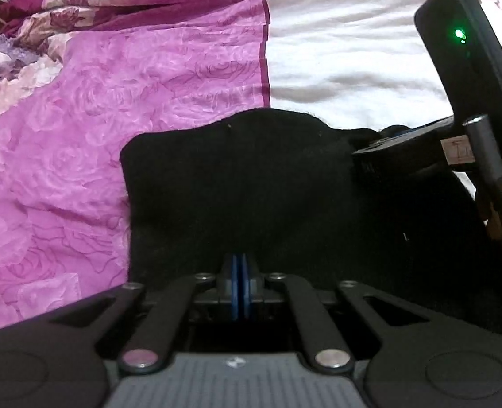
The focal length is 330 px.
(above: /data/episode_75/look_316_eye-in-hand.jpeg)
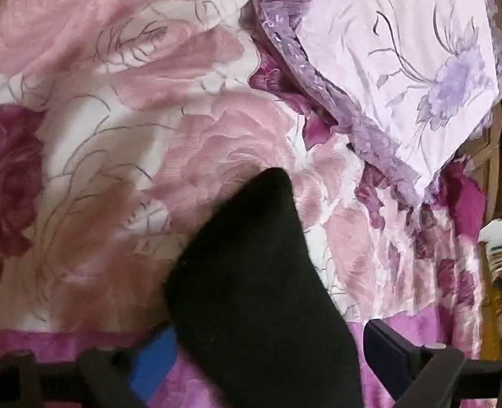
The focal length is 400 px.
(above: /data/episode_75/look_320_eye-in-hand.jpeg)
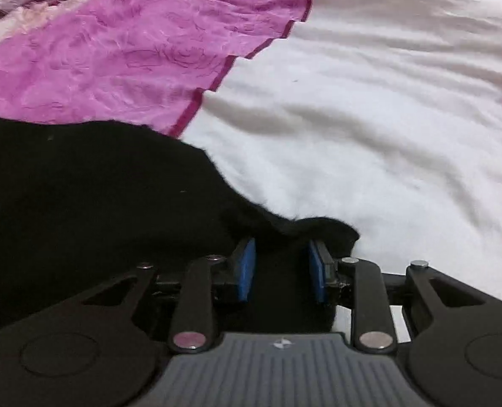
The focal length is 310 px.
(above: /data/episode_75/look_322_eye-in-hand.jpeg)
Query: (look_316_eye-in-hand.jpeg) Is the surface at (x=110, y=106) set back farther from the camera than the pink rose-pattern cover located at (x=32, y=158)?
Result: yes
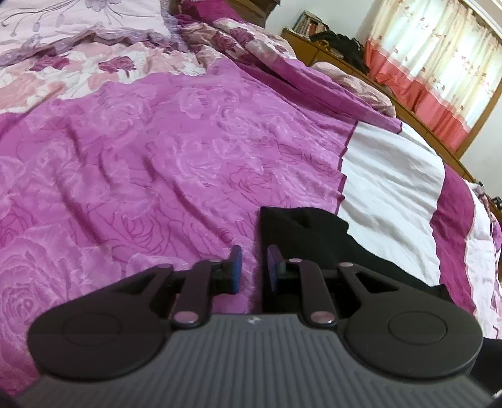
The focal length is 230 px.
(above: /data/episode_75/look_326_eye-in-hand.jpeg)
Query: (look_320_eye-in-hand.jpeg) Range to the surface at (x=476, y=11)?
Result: 0.557 m
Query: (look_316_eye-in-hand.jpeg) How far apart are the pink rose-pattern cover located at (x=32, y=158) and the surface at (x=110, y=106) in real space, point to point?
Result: 0.129 m
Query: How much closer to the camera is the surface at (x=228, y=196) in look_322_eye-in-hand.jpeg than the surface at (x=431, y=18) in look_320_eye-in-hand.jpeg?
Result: 0.360 m
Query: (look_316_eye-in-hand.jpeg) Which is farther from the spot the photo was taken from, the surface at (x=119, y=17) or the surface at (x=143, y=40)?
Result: the surface at (x=119, y=17)
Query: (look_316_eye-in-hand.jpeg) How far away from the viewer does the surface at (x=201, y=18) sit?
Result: 0.573 m
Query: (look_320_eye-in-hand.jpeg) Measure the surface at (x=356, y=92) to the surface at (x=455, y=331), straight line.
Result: 0.687 m
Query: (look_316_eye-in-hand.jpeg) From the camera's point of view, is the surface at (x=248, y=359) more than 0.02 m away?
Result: yes
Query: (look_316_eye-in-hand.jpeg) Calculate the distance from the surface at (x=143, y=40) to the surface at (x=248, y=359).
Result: 0.599 m
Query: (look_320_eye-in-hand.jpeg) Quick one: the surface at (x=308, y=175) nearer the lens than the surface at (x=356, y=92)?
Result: yes
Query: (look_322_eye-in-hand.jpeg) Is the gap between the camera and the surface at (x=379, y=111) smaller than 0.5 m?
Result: yes
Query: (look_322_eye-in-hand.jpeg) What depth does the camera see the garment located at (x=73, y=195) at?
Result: 0.132 m
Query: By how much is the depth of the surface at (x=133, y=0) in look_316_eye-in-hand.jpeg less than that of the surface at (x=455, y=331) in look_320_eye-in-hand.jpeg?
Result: 0.249 m
